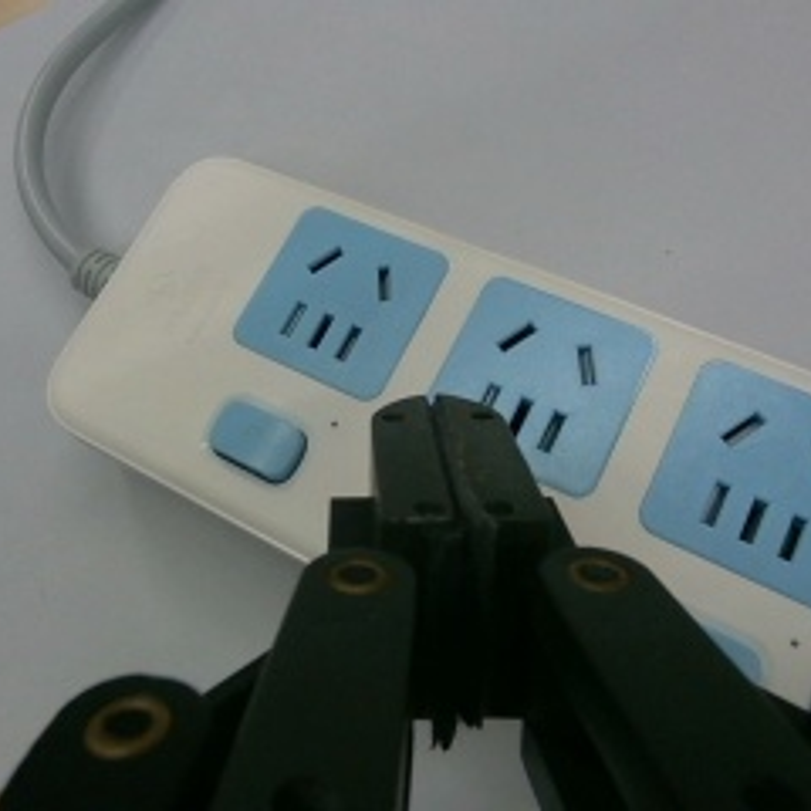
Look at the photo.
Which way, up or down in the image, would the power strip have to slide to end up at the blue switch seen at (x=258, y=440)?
Down

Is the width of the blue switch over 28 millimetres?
No

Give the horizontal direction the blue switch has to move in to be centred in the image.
Right

